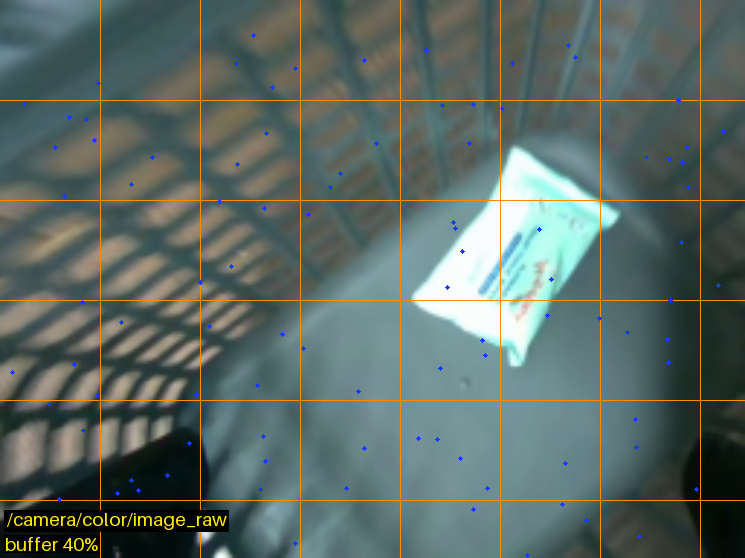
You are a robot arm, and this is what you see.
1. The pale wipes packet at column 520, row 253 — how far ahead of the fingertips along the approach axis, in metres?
approximately 0.244 meters
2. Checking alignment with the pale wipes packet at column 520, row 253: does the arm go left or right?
right
